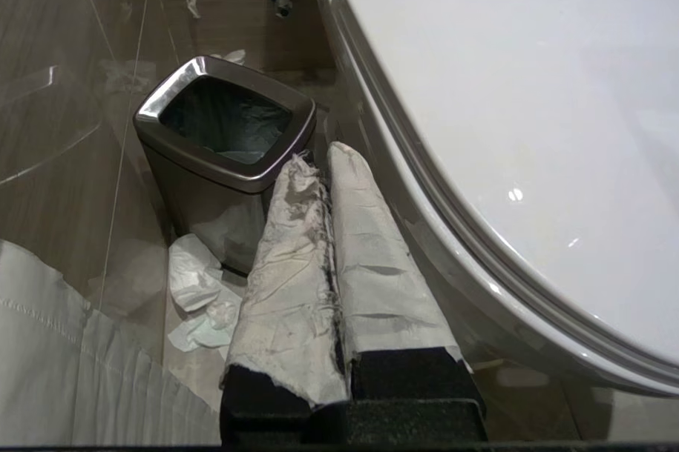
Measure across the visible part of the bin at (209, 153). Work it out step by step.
Actual span ≈ 27.7 cm
Edges: (175, 229), (248, 69)
Span in the image = √((248 - 175)² + (229 - 69)²) = 176 px
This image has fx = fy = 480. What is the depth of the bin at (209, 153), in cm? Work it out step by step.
Depth = focal length × actual span / span in the image = 480 × 27.7 / 176 = 75.5 cm
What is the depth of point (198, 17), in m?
0.96
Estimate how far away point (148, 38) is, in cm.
80.8
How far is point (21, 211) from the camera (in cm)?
33.8
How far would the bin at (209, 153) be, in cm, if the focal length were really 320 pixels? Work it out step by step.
Depth = focal length × actual span / span in the image = 320 × 27.7 / 176 = 50.4 cm
